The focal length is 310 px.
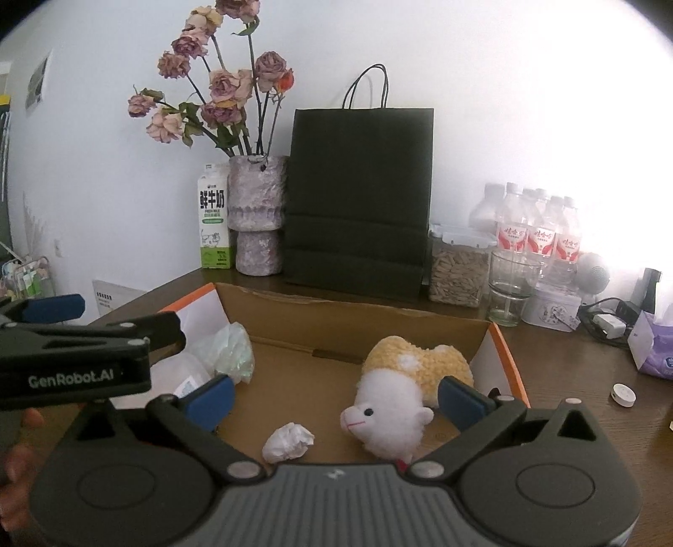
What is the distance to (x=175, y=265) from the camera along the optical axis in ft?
2.739

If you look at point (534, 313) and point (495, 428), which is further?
point (534, 313)

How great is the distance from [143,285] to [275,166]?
0.686 metres

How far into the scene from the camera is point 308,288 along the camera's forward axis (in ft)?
1.901

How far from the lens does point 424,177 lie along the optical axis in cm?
45.3

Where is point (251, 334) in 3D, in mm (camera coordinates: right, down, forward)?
(-109, 39, 386)

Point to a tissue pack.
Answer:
(656, 349)

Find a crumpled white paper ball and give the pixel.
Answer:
(288, 442)

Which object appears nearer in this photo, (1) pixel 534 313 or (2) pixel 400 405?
(2) pixel 400 405

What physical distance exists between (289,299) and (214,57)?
2.326 feet

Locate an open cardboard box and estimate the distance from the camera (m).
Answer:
(337,324), 0.348 m

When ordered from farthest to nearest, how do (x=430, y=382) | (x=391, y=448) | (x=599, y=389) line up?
(x=599, y=389), (x=430, y=382), (x=391, y=448)

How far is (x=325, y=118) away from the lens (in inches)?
18.94

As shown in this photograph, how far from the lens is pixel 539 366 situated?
1.144 ft

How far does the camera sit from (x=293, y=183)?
53.2 centimetres

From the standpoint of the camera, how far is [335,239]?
54.3 cm

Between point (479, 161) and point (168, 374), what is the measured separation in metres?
0.605

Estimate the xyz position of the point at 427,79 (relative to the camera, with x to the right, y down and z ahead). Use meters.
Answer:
(0.177, -0.440, 0.480)

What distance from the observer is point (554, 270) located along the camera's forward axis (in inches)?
19.22

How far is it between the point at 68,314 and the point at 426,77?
0.665 meters
